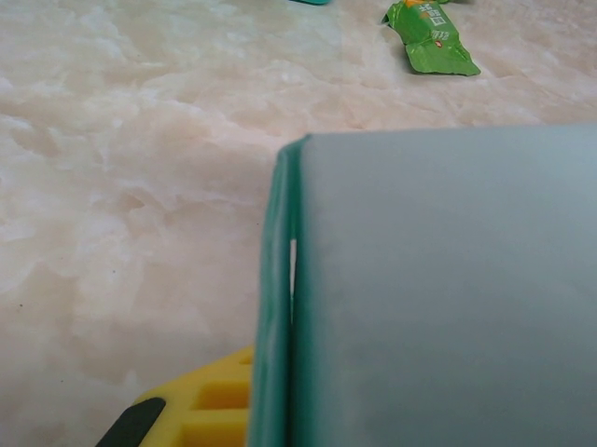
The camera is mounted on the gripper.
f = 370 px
Input: By what amount is the spot at [529, 78] deeper than the spot at [122, 100] in millimetres? Just the number.
Output: 87
Input: What distance separates the spot at [380, 111] from the camera in millimetres? Just the number.
Output: 251
Input: How much distance separates the camera from the spot at [220, 179] in millimetres? Just the number.
Output: 201
Input: What is the distance between the camera and the spot at [110, 93] in millimetres? Just the number.
Output: 219
Input: Straight-line distance, the spot at [242, 328] to the spot at [48, 347] in millimetres? Just the number.
Output: 78
Input: How far do you reckon the spot at [380, 111] is from the spot at [220, 179] in millimetres? Just the number.
Output: 124
